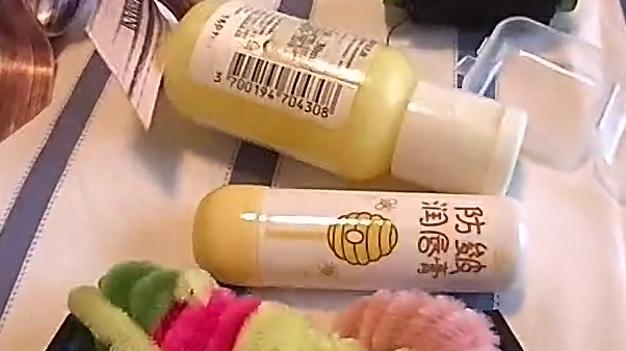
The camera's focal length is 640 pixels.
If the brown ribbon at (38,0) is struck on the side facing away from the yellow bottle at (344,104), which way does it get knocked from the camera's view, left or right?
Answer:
right
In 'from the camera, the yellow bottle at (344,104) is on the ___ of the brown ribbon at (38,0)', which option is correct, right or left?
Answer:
right
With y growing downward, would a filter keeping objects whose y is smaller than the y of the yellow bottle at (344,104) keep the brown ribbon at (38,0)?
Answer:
yes
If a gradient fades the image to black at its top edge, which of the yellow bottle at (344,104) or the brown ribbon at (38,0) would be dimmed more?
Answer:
the brown ribbon
